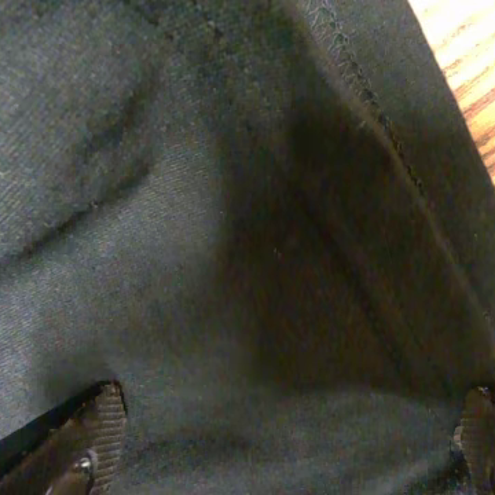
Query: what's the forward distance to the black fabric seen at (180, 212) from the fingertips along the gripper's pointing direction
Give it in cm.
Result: 0.9
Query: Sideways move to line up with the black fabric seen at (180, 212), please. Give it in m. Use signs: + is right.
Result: -0.021
